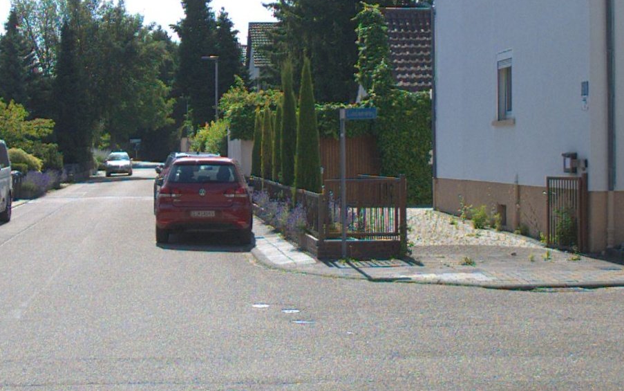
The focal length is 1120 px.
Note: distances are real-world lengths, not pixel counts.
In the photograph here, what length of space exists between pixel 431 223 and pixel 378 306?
10.9m

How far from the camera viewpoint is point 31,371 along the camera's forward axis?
8044 mm

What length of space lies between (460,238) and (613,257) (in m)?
3.45

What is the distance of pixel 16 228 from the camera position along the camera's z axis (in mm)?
24071

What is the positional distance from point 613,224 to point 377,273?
428cm

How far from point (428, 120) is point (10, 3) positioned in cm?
4379

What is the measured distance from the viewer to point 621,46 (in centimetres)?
1713

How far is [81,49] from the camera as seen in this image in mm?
67327

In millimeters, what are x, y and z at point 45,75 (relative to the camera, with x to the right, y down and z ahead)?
(-16785, -7244, 69046)

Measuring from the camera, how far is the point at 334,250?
16780 mm

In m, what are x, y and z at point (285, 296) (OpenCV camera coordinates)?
(-0.29, 1.06, 12.36)

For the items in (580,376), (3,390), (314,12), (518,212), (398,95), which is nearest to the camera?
(3,390)

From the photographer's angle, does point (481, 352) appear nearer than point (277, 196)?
Yes

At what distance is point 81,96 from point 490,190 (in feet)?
150

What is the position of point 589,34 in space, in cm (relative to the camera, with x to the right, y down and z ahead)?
(416, -230, 1726)

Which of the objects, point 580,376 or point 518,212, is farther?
point 518,212

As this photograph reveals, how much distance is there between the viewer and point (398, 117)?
102 feet

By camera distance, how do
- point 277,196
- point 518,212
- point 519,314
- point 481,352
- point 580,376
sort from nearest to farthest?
point 580,376 < point 481,352 < point 519,314 < point 518,212 < point 277,196

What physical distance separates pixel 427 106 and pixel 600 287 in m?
17.9

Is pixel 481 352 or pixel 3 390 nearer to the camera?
pixel 3 390

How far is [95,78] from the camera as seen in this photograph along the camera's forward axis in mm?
67199

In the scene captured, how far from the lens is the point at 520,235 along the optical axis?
19.7 m

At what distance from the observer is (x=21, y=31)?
221ft
